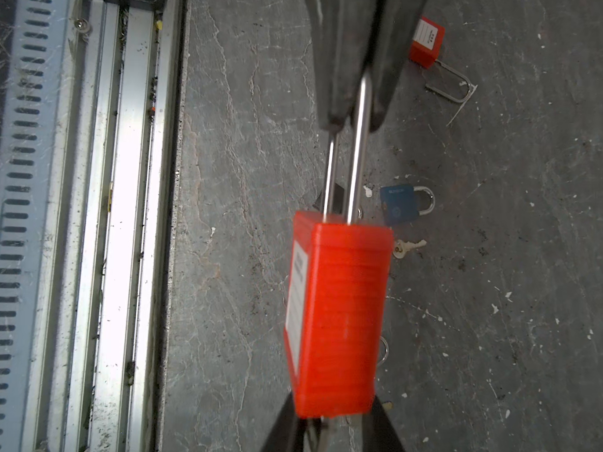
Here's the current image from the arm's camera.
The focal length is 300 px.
**Question:** Suppose a person claims the red padlock at (337, 320) is farther from the lens than the blue padlock at (400, 202). Is that person right or wrong?
**Answer:** wrong

**Question:** Sorting items by how far they are from the camera, farthest first, does the red padlock at (337, 320) come after the blue padlock at (400, 202)?
**Answer:** yes

